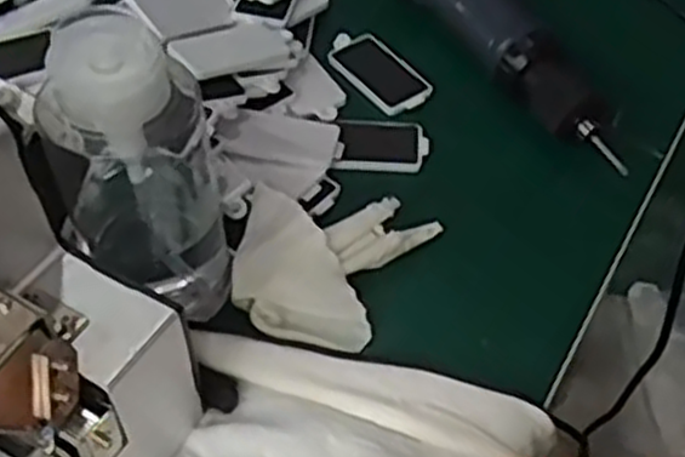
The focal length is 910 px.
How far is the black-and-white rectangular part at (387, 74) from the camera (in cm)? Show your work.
Endpoints: (336, 36), (419, 106)
Real span ≈ 6.2 cm
Apparent span = sqrt((419 - 336)^2 + (106 - 36)^2) = 109 px
Distance = focal length * real span / apparent span = 910 * 6.2 / 109 = 51.8 cm
